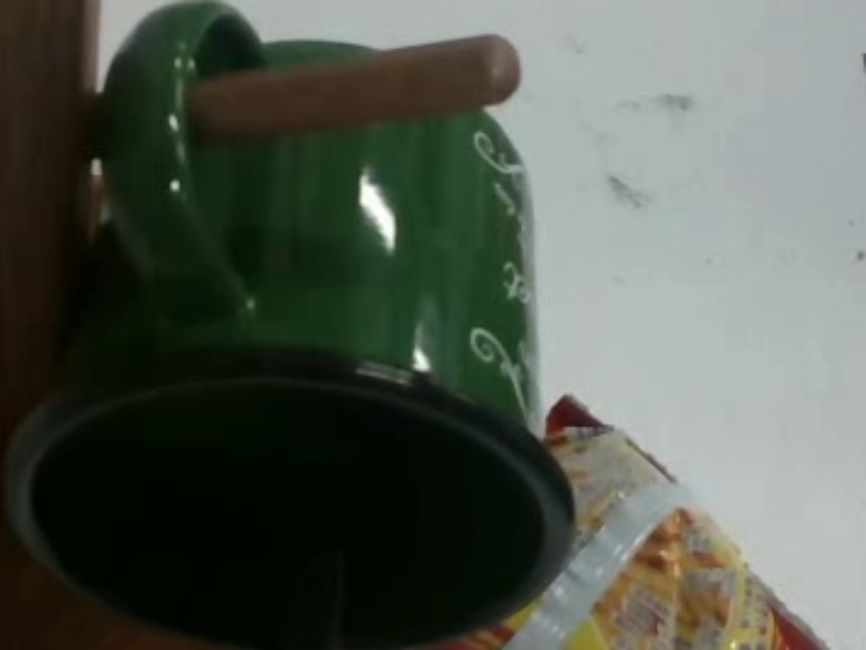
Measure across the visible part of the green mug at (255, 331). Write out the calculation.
Actual size ≈ 7.4 cm
Endpoints: (86, 288), (537, 403)
Apparent size = √((537 - 86)² + (403 - 288)²) = 465 px
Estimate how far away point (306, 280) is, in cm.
21.7
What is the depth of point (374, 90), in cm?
19.8
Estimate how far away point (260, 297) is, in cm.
21.3
